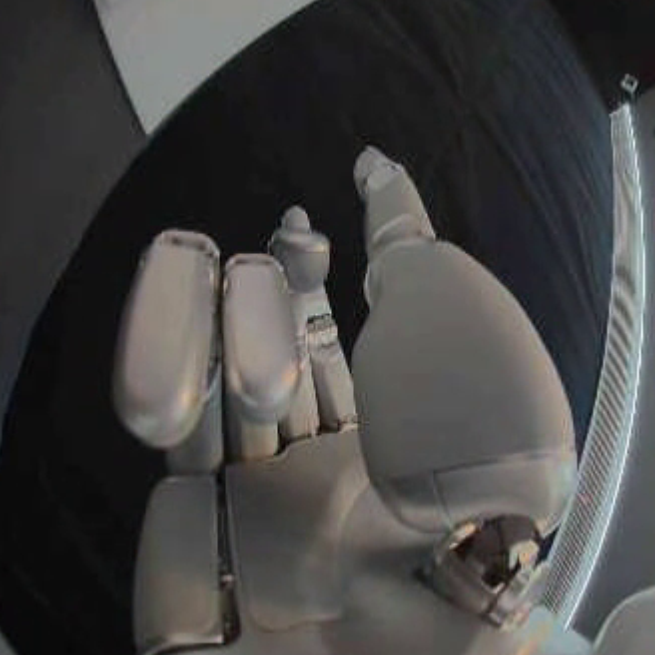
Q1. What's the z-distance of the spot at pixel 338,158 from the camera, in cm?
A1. 56.9 centimeters.

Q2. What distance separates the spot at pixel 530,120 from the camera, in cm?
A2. 86.4 centimeters.

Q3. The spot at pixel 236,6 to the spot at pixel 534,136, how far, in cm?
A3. 135.5 centimeters.

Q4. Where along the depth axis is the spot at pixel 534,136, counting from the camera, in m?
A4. 0.864 meters.

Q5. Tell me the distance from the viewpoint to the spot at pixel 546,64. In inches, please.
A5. 38.5 inches.

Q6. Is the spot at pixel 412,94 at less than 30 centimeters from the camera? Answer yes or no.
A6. No.

